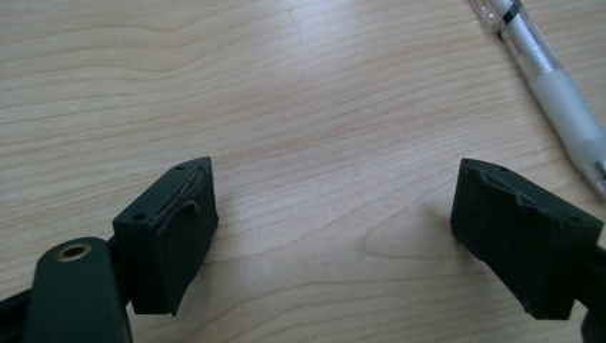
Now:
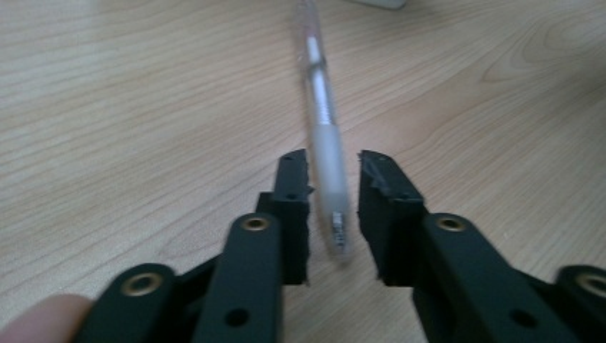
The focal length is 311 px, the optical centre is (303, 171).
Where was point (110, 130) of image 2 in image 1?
[581, 57]
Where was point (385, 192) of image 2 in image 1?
on the gripper
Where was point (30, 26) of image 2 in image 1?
out of view
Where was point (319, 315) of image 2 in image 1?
out of view
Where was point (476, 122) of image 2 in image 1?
out of view
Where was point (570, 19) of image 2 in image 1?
out of view
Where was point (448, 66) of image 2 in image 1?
out of view
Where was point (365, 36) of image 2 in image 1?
out of view
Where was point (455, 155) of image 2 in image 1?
out of view
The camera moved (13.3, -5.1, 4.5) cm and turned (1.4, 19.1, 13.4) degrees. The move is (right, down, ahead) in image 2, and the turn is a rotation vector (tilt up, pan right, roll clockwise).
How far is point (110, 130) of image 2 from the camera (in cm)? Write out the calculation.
In image 1: (581, 57)
Lens distortion: small
With the camera's turn undone = (581, 57) rotated by (-1.4, -19.1, -13.4) degrees = (408, 46)
Disparity in x = 408 - 110 = 298 px
Pixels from centre = 408 - 303 = 105 px
Depth = (focal length · move right - pixels from centre · move ahead) / disparity = (311 · 13.3 - 105 · 4.5) / 298 = (4136.3 - 472.5) / 298 = 3663.8 / 298 = 12.3 cm
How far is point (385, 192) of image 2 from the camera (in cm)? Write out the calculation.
In image 1: it moves with the camera, so can't triangulate
Depth ≈ 7.9 cm
